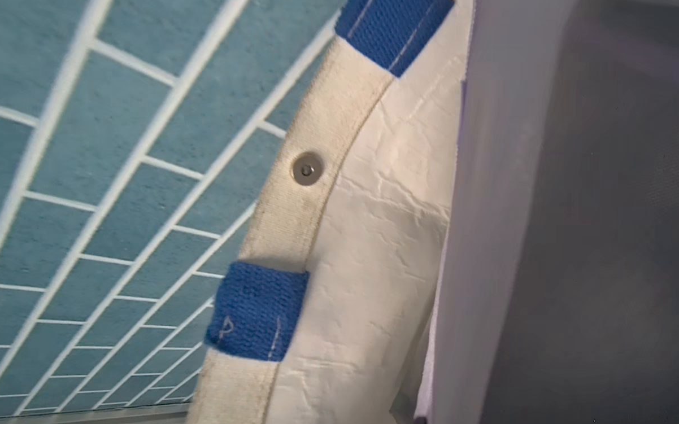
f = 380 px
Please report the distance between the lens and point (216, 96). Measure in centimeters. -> 23.1 cm.
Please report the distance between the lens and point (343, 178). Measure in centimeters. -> 19.3 cm.
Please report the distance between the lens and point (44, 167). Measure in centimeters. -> 26.0 cm.
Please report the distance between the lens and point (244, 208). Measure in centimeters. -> 31.3 cm.
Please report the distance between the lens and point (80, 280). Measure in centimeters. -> 36.3 cm.
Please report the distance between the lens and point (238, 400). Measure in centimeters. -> 17.6 cm.
